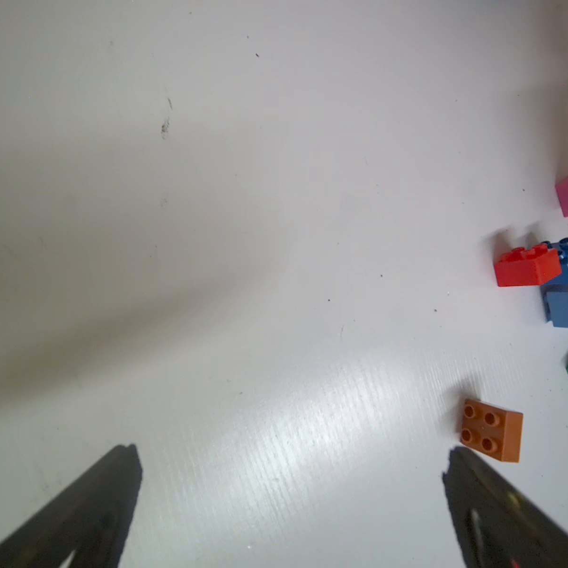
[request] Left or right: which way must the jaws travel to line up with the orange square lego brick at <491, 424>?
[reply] Right, as far as I can tell.
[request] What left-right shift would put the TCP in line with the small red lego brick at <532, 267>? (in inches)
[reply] For the small red lego brick at <532, 267>: 7 inches right.
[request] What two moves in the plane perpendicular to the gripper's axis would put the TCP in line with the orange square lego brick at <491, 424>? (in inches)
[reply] To line the gripper up with the orange square lego brick at <491, 424> in its own frame, it should move 6 inches right and 4 inches down.
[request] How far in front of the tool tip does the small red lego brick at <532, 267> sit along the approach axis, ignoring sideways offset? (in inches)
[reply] Close to 6 inches.
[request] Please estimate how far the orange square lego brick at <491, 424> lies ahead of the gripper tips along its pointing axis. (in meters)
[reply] Close to 0.10 meters.
